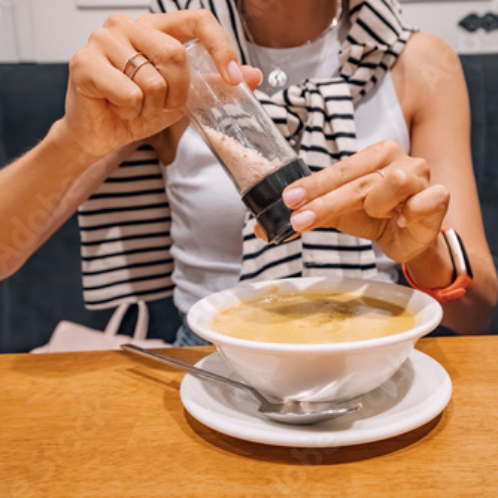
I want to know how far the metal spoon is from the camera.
approx. 17.8 inches
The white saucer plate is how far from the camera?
approx. 17.1 inches
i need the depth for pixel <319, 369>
approx. 16.7 inches
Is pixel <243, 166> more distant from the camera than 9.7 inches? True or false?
true
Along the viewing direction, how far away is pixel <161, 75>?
approx. 20.5 inches
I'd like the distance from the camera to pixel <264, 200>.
approx. 19.3 inches
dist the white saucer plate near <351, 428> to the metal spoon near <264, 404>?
approx. 2.2 inches
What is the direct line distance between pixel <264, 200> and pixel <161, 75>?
approx. 4.8 inches
